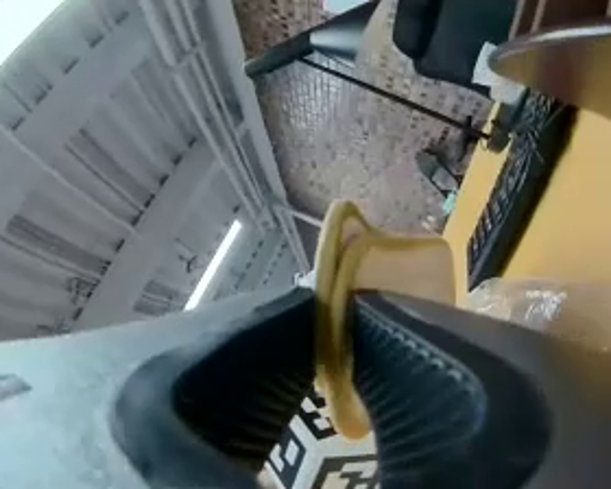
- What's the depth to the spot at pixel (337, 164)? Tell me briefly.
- In this image, the depth of the spot at pixel (337, 164) is roughly 3.35 metres.
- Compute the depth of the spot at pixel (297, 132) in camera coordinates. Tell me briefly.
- From the lens, the spot at pixel (297, 132) is about 3.09 metres away.
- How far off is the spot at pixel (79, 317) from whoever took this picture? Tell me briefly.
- The z-distance from the camera to the spot at pixel (79, 317) is 2.90 metres.
